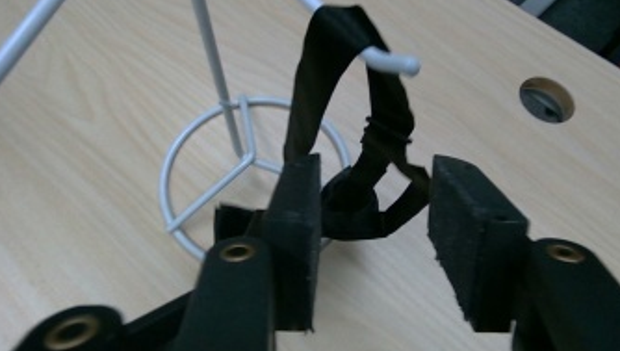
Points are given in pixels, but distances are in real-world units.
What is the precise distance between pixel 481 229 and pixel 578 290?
0.02m

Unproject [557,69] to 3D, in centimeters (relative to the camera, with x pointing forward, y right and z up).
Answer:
(34.3, 22.3, 9.5)

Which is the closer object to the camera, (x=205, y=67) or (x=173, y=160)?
(x=173, y=160)

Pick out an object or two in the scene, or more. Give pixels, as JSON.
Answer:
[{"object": "black fabric bow tie", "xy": [357, 207]}]

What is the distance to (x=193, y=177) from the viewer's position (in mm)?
297

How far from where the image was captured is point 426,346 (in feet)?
0.82

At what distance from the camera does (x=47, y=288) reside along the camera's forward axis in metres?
0.26

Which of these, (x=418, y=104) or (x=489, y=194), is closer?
(x=489, y=194)

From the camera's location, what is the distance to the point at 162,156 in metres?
0.30

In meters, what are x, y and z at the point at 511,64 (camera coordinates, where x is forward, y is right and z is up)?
(0.345, 0.181, 0.100)

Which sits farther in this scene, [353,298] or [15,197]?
[15,197]

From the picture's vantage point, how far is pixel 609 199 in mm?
291

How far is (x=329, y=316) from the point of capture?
258 mm

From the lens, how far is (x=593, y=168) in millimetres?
302

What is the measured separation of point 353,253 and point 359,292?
0.085 ft

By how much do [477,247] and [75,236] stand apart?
0.28m

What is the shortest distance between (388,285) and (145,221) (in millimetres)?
169

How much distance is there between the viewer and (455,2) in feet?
1.24
